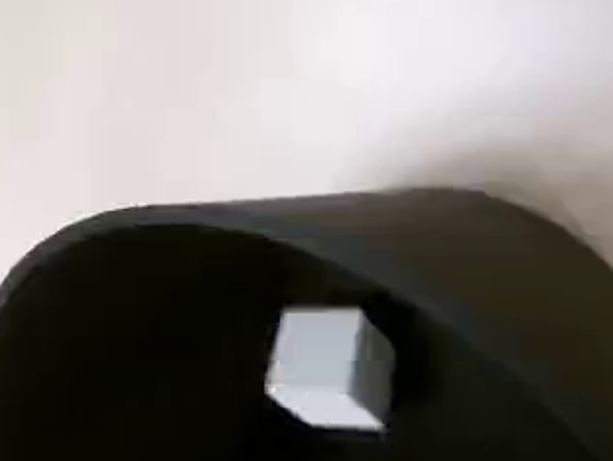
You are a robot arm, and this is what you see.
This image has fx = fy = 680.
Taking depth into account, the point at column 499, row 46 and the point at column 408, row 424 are 10.0 cm apart.
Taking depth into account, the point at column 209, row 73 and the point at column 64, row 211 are 7.6 cm apart.
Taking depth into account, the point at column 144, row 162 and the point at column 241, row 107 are 3.9 cm apart.
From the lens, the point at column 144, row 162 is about 21.9 cm away.
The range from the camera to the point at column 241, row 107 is 20.1 cm.
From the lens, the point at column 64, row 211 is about 23.8 cm away.
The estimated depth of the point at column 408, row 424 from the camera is 20.3 cm.
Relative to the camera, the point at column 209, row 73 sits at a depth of 20.4 cm.
